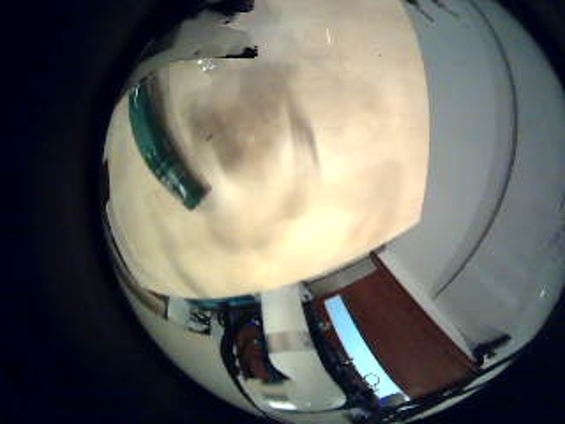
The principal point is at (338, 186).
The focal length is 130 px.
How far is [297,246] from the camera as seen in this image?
17.7 centimetres

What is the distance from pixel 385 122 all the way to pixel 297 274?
278 millimetres

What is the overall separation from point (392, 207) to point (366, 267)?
155.4 centimetres

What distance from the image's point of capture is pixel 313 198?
6.32 inches

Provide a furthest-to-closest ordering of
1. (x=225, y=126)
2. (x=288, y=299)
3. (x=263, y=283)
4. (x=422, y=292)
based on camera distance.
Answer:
(x=422, y=292) → (x=288, y=299) → (x=263, y=283) → (x=225, y=126)

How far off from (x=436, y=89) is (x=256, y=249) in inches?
33.47

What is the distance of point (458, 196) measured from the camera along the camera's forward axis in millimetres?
540

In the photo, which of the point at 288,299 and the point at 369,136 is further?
the point at 288,299

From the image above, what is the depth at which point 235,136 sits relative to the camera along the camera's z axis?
0.103 m

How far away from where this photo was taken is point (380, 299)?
1.049m

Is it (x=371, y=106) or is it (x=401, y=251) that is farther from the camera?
(x=401, y=251)

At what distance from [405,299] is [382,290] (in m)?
0.266

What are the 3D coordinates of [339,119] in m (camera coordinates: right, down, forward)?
(0.001, -0.075, 0.138)

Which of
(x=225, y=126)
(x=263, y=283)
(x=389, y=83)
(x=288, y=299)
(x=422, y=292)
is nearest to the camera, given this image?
(x=225, y=126)

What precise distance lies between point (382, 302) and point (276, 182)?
1538 millimetres

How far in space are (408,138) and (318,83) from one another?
152mm

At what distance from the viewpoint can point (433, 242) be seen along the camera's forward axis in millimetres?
765

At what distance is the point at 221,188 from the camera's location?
0.113 metres

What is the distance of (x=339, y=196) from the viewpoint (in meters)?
0.175

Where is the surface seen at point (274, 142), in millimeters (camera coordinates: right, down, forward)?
(-65, -45, 121)

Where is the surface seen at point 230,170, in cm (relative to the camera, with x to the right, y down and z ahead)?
(-11.2, -1.7, 11.1)

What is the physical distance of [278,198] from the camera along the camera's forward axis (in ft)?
0.469

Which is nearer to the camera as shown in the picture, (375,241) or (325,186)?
(325,186)
